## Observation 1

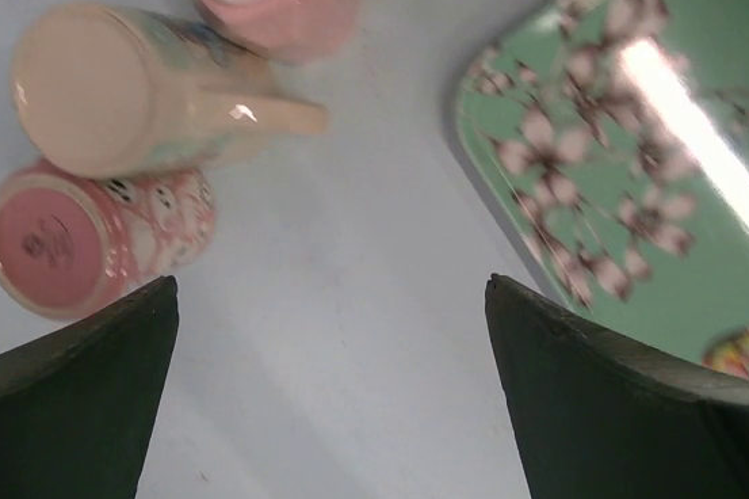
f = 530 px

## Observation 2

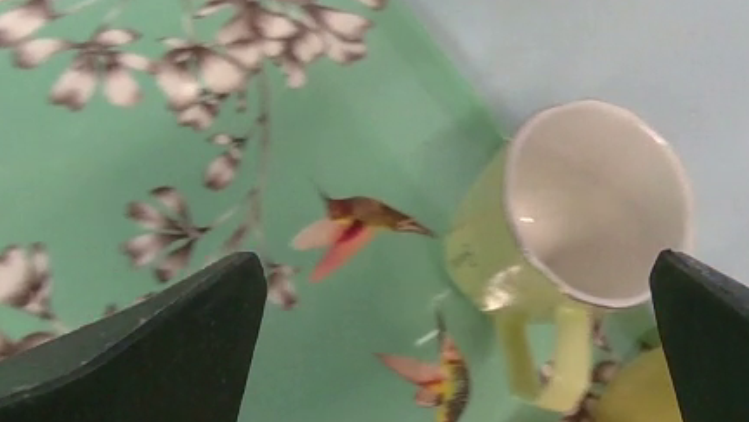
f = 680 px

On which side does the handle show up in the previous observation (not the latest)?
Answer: Left
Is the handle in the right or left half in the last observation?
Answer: Right
